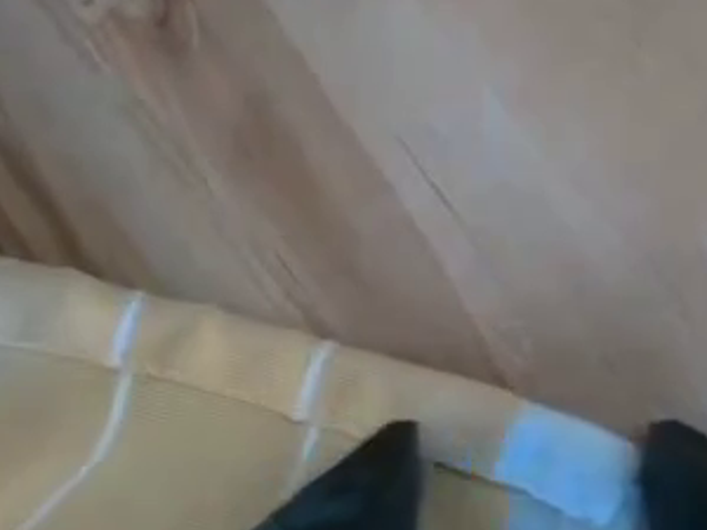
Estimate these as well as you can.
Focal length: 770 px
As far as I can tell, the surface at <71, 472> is 126 millimetres from the camera.
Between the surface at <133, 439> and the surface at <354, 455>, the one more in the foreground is the surface at <354, 455>.
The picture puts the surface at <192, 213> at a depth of 122 millimetres.
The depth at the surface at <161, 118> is 124 millimetres.
